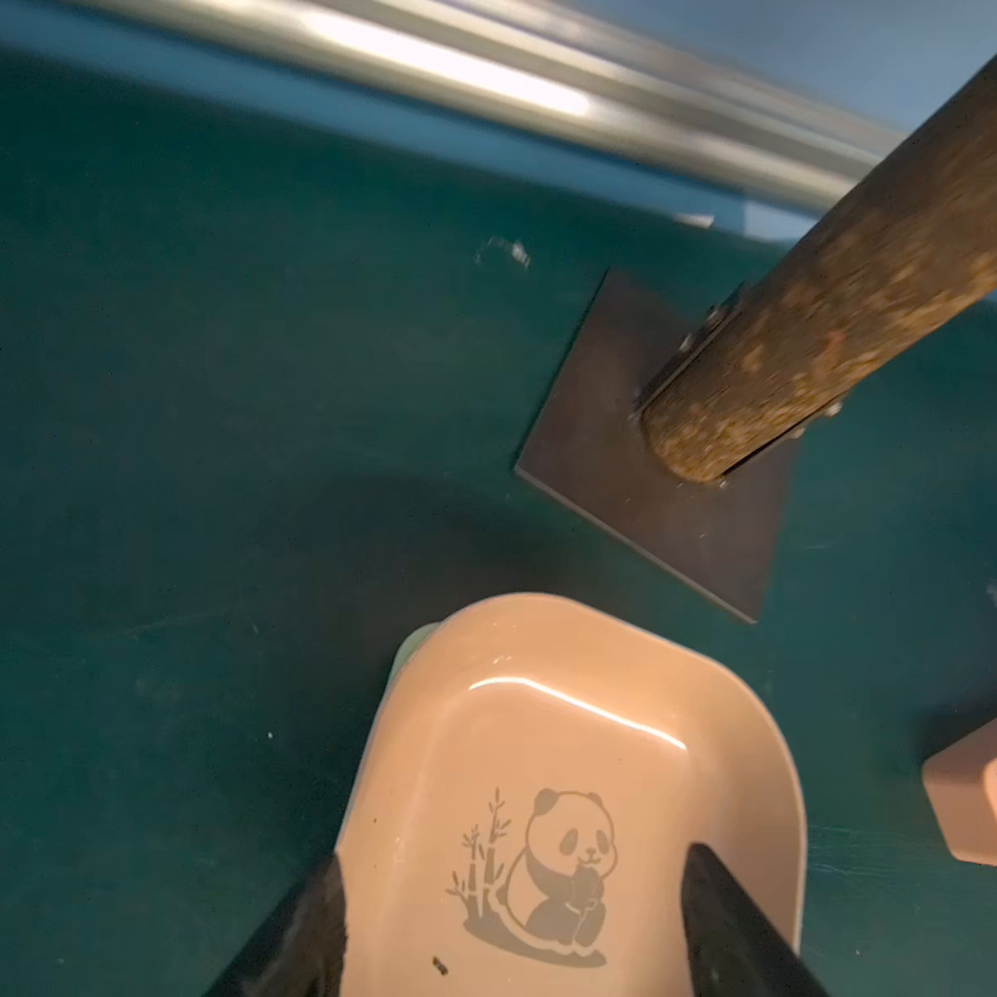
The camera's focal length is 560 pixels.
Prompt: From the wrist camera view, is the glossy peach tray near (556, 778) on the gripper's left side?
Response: No.

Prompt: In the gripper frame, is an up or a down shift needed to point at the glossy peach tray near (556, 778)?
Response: Down.

